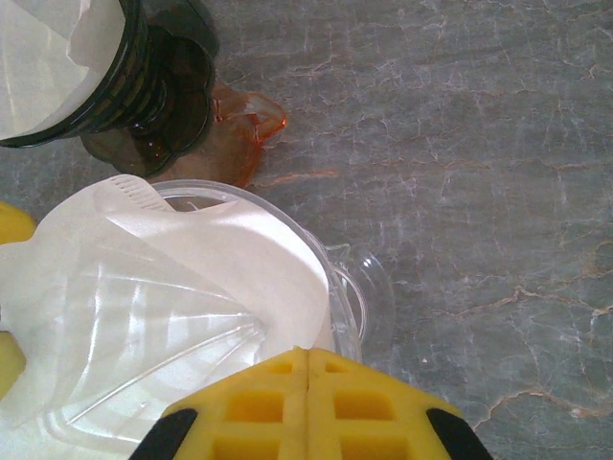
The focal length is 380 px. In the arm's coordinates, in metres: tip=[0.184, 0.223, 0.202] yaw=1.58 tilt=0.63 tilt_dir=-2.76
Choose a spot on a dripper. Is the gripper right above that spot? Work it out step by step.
Dripper: pixel (356, 287)
Where the gripper would land: (379, 306)
Gap right in the picture ≈ -0.016 m
Gap up in the picture ≈ 0.013 m
Picture right, in the arm's axes = (cos(yaw), sin(yaw)) = (cos(1.58), sin(1.58)) = (-0.009, 1.000)
Picture up, in the arm's axes = (-sin(yaw), cos(yaw)) = (-1.000, -0.009)
Move = gap right × picture right + gap up × picture up = -0.016 × (-0.009, 1.000) + 0.013 × (-1.000, -0.009) = (-0.013, -0.016) m
Goal = tip + move = (0.184, 0.223) + (-0.013, -0.016) = (0.171, 0.207) m
Length of the move = √((-0.013)² + (-0.016)²) = 0.021 m
Lined up (within 0.02 m)? 0.021 ≥ 0.02, so no
